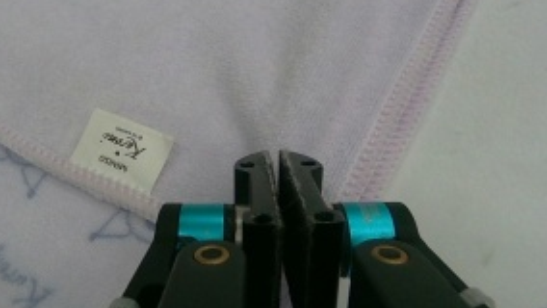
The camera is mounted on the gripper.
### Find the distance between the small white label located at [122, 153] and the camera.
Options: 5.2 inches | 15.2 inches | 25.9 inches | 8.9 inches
5.2 inches

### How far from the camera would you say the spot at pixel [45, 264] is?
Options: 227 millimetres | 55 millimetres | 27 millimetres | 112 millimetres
112 millimetres

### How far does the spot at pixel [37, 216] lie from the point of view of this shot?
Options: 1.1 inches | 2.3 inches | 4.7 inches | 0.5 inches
4.7 inches

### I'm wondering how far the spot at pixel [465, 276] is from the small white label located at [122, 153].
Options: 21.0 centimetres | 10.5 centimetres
10.5 centimetres

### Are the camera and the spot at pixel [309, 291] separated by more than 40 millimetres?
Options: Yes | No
Yes

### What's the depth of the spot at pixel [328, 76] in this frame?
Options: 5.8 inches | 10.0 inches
5.8 inches

